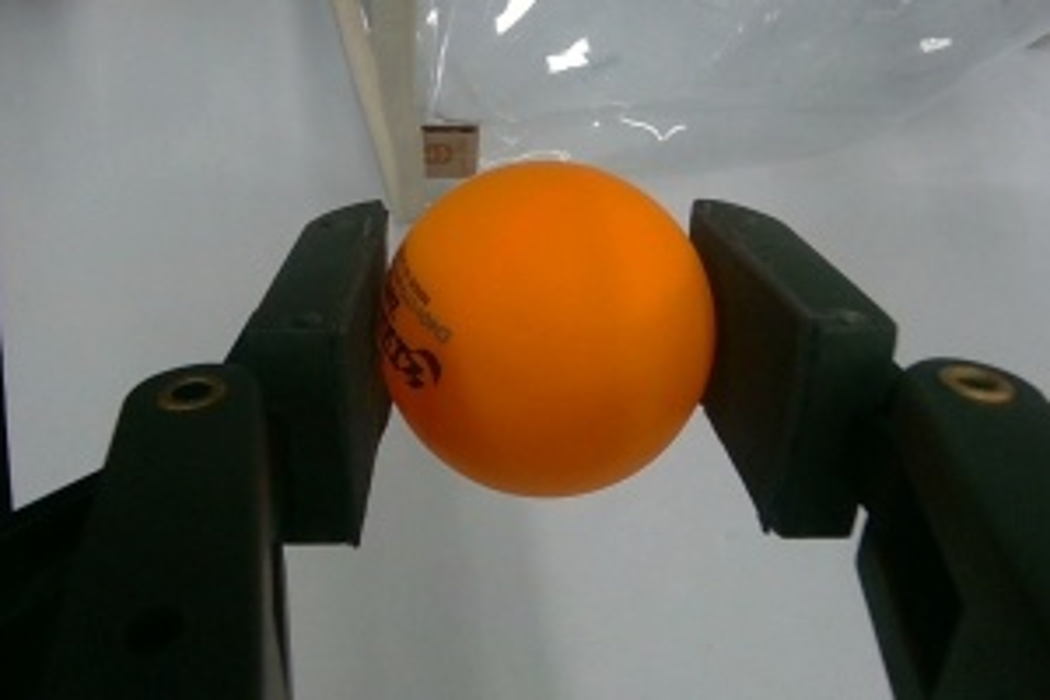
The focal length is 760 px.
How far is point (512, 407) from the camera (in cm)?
8.7
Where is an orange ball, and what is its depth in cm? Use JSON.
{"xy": [544, 330], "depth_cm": 8.6}
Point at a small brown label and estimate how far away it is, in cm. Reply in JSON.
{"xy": [453, 141], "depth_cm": 23.5}
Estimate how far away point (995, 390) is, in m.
0.07
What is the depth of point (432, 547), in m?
0.26
